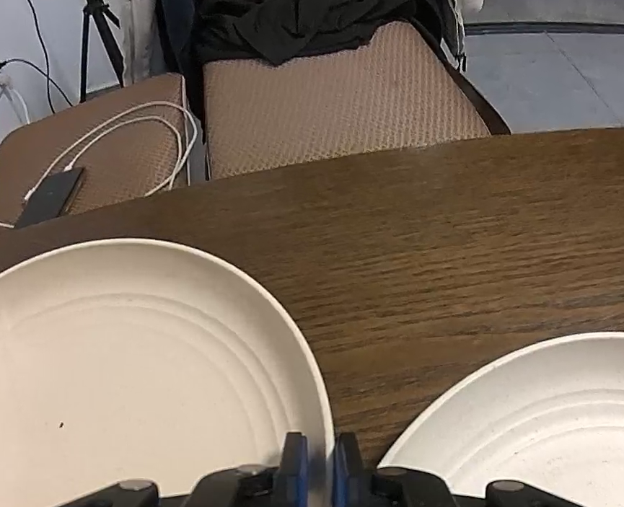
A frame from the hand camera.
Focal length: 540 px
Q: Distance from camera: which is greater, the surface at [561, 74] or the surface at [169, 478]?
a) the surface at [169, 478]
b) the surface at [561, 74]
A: b
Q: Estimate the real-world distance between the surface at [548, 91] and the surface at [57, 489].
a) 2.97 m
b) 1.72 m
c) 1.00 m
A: b
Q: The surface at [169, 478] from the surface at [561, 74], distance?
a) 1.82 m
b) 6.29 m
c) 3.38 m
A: a
